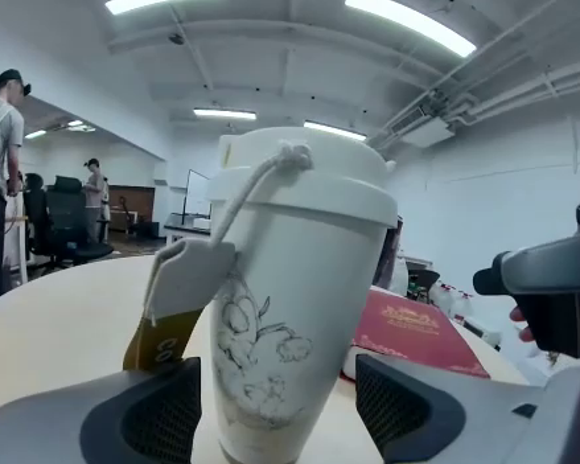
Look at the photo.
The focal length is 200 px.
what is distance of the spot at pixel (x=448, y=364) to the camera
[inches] Approx. 6.4 inches.
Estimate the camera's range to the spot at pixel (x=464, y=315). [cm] Approx. 196.5 centimeters.
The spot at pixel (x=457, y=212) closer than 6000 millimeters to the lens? Yes.
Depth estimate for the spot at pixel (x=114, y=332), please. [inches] Approx. 7.6 inches.
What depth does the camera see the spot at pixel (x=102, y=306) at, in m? Approx. 0.241 meters.
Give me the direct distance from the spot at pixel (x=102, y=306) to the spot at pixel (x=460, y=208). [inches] Approx. 153.1 inches.
